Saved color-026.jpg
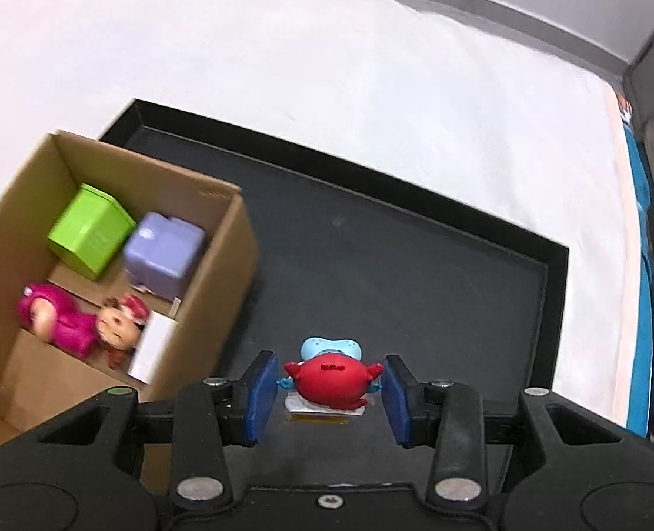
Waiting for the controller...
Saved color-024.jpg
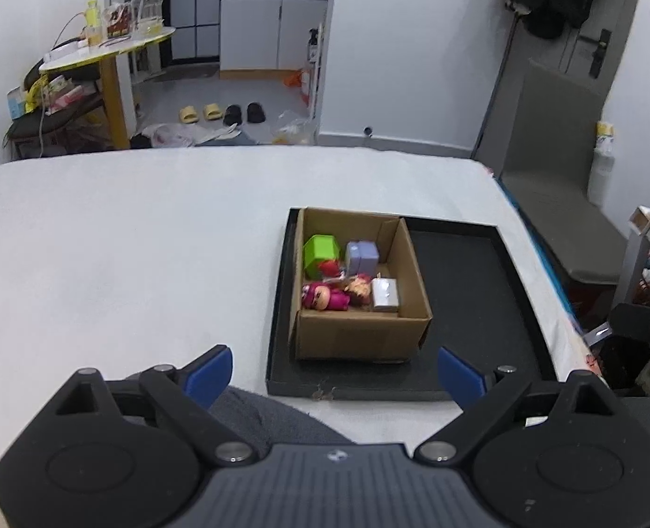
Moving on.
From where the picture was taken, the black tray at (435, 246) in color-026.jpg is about 34.0 centimeters away.
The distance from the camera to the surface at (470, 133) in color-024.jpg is 169.8 centimeters.
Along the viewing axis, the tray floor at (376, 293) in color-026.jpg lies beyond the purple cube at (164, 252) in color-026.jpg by 5.5 centimeters.
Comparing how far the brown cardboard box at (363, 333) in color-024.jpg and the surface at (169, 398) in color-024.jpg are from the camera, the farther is the brown cardboard box at (363, 333) in color-024.jpg.
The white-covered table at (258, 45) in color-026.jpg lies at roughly 43.1 centimeters from the camera.
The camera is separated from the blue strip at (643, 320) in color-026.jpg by 32.7 centimeters.
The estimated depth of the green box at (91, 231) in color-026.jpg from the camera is 26.3 centimeters.
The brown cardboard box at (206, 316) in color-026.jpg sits 22.8 centimeters from the camera.
